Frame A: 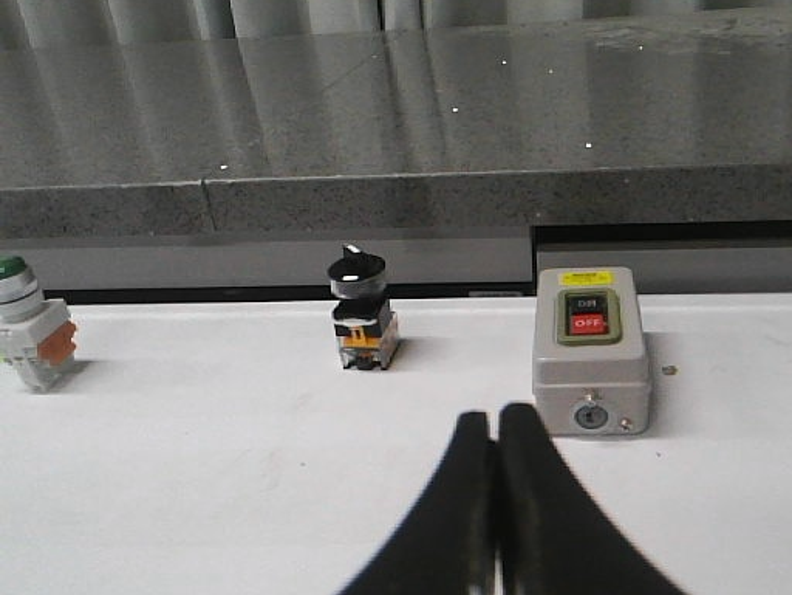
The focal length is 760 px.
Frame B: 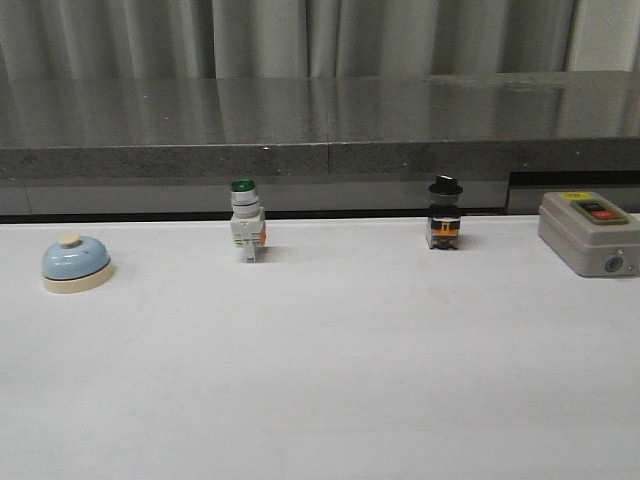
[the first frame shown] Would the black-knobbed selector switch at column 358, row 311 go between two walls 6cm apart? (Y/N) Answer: Y
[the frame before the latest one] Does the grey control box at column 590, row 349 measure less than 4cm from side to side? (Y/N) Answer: N
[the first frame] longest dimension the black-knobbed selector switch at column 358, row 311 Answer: It measures roughly 7.7cm.
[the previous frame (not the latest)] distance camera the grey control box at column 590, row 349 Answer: It's roughly 38.3cm from the lens.
